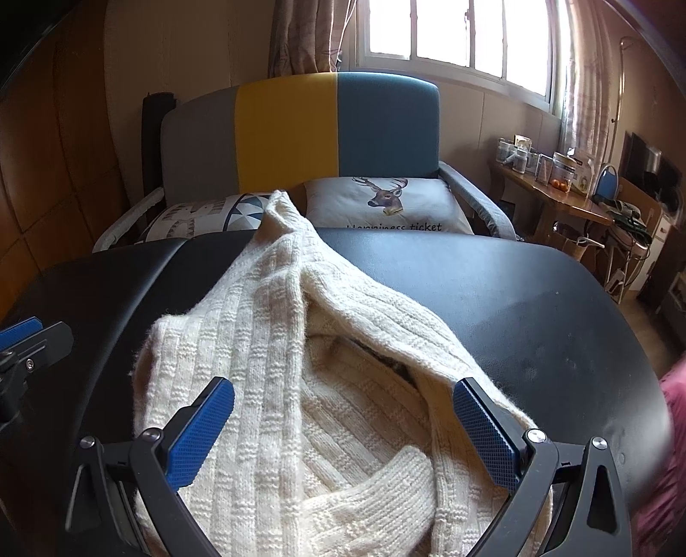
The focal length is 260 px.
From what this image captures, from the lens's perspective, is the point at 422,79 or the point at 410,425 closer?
the point at 410,425

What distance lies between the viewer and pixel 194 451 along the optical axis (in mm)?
68

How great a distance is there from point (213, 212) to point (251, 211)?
130mm

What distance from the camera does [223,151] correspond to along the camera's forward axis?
80.1 cm

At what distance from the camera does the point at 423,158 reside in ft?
2.730

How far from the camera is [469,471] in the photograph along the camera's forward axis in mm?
135

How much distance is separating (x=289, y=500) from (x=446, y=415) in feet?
0.413

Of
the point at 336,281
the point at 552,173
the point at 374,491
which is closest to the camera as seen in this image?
the point at 374,491

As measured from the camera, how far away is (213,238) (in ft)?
1.496

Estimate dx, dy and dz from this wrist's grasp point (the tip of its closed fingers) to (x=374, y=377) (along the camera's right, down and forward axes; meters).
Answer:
(0.027, 0.029, 0.085)

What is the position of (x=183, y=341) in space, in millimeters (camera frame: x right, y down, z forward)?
(-122, 33, 177)

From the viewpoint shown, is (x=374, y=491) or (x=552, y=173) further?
(x=552, y=173)

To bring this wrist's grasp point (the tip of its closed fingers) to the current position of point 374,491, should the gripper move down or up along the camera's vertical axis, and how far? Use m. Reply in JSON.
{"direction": "down", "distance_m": 0.080}

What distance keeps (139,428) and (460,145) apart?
1405 mm

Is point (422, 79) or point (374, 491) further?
point (422, 79)

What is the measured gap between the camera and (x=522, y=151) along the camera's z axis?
32.78 inches

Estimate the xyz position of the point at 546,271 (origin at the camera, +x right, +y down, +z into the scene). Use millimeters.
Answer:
(378, -51, 380)

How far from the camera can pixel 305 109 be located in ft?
2.422

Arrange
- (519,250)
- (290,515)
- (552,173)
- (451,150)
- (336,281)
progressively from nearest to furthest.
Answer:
(290,515) < (336,281) < (519,250) < (552,173) < (451,150)

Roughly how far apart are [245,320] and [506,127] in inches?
56.71

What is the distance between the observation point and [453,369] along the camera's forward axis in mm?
171

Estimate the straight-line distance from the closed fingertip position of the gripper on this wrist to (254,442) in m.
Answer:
0.072

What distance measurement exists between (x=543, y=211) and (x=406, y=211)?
60.8 centimetres

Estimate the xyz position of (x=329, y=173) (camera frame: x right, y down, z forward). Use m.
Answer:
(-0.045, -0.444, 0.861)

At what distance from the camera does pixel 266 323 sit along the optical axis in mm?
201

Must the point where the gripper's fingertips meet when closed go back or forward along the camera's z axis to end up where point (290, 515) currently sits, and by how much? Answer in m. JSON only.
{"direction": "back", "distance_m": 0.030}

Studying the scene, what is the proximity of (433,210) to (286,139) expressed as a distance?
0.558 m
